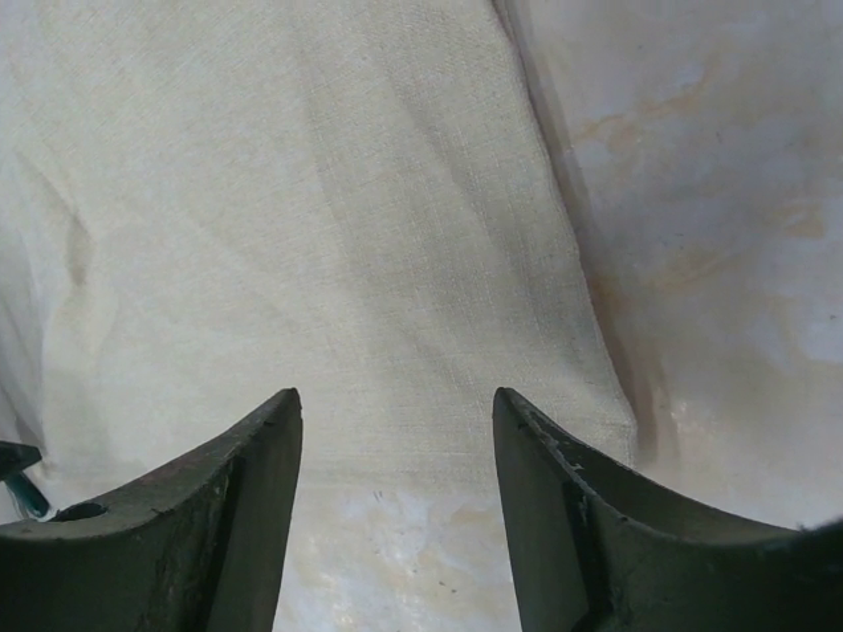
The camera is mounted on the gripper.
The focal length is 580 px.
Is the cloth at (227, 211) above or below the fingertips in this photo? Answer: above
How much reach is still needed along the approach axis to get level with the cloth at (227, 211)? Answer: around 0.105 m
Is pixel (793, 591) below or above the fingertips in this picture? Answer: below
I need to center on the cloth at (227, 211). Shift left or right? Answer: left
